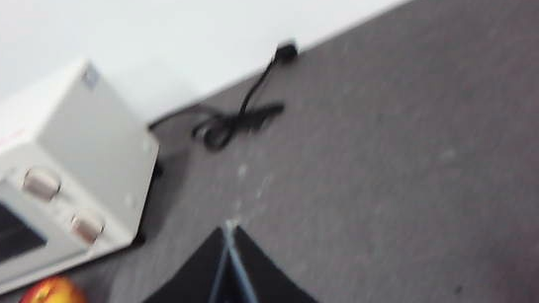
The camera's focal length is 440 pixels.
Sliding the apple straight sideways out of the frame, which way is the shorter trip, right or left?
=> left
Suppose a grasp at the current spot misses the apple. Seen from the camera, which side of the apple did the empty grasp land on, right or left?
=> right
